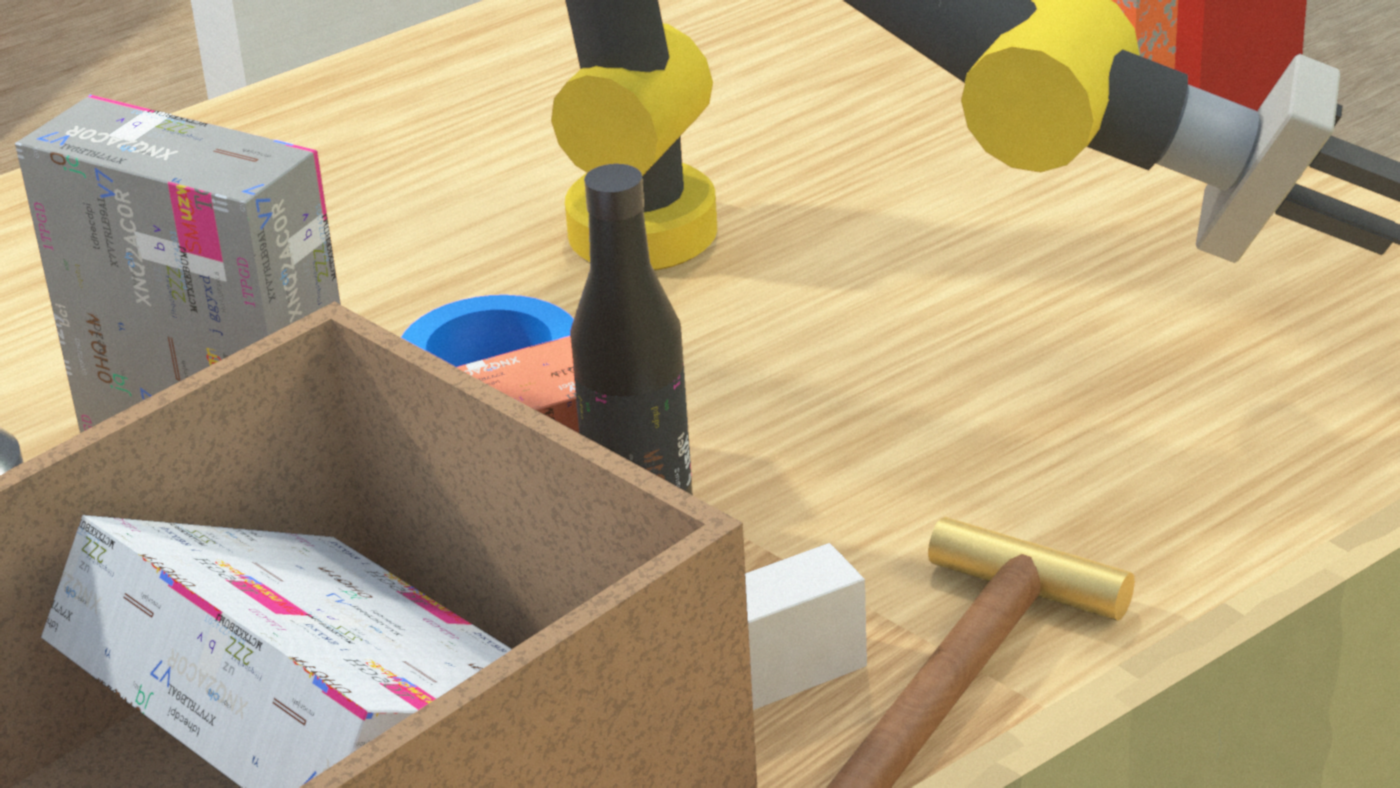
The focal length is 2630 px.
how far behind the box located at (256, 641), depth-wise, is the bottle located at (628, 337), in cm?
about 19 centimeters

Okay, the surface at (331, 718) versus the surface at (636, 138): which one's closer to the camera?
the surface at (331, 718)

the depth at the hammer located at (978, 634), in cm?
about 136 centimeters

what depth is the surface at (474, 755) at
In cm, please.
about 113 centimeters

